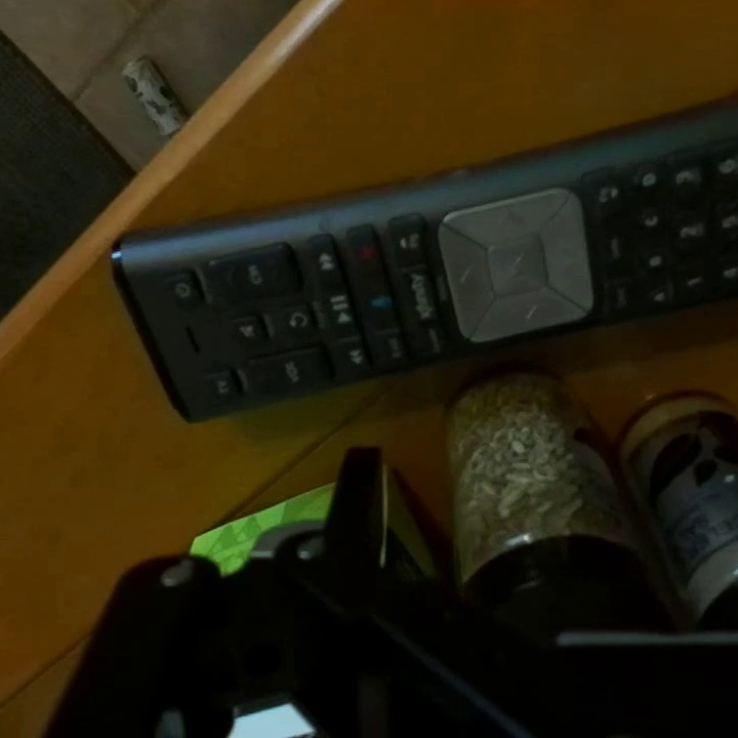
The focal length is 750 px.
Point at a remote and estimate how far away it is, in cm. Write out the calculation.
Position in the image: (722, 201)
Endpoints: (506, 159), (549, 333)
Size in pixels = sqrt((549 - 506)^2 + (333 - 159)^2) = 179 px
True size ≈ 4.3 cm
Depth = focal length * true size / size in pixels = 750 * 4.3 / 179 = 18.0 cm
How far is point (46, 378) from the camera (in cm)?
21.7
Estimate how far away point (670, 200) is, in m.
0.17
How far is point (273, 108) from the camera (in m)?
0.19
